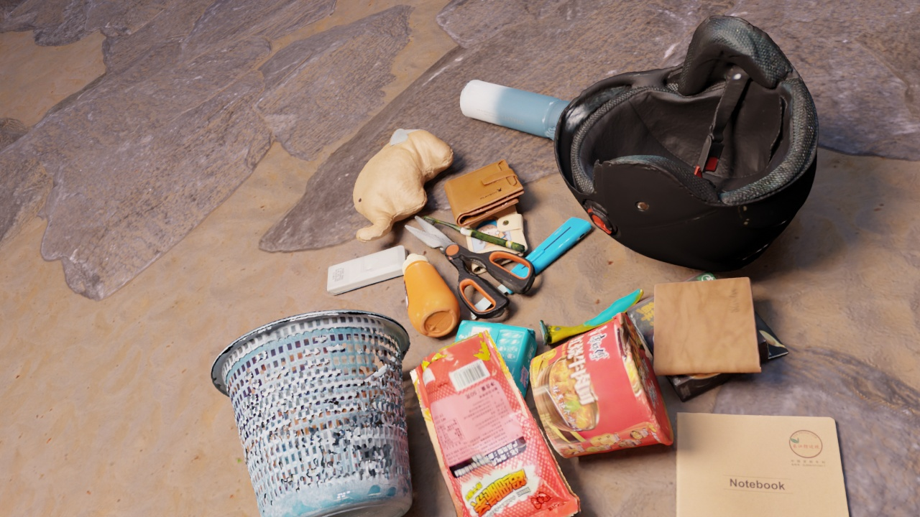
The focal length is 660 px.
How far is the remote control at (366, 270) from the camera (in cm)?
97.5
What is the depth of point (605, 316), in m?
0.776
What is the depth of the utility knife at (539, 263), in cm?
87.7
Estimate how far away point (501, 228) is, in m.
0.923
